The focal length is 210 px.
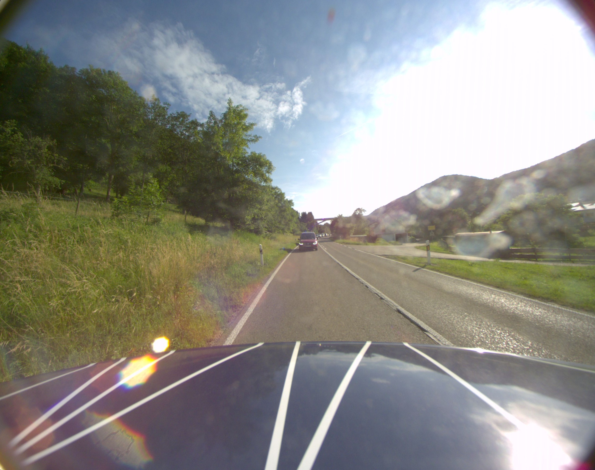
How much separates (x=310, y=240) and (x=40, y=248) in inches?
651

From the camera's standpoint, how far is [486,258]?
16.1m

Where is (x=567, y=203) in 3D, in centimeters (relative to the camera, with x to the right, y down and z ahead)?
(4200, -526, 3263)

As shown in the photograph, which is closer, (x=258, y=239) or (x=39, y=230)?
(x=39, y=230)

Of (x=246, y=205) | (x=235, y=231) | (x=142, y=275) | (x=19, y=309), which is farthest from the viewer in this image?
(x=235, y=231)

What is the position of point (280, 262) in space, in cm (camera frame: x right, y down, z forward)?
(-111, 154, 1279)

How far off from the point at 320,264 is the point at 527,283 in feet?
25.4

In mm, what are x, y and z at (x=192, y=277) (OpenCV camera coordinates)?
(-3080, 1160, 6030)

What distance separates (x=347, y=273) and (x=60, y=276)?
26.8 ft

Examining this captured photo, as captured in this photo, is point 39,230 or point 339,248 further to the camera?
point 339,248

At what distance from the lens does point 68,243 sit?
5887 millimetres

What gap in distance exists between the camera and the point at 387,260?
11.7m

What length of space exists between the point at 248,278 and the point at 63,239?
5.36 metres

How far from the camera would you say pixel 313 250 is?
21333mm

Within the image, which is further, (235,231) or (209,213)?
(235,231)

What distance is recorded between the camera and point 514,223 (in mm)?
35119

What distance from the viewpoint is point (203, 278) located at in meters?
7.06

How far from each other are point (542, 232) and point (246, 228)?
45990 millimetres

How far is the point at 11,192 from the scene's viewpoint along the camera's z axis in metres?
24.4

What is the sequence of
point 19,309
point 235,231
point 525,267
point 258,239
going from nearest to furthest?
point 19,309 < point 525,267 < point 235,231 < point 258,239

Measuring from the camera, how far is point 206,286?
21.5 feet

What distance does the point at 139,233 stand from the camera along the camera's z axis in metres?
9.03

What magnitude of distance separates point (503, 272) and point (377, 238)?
39827mm
